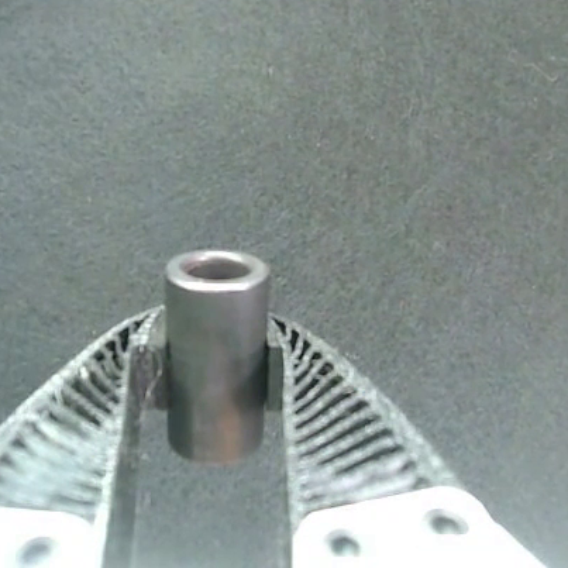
**Question:** the sleeve near (216, 364), width
[inches] Number only.
**Answer:** 0.7

**Question:** longest dimension the sleeve near (216, 364)
[inches] Number only.
**Answer:** 1.6

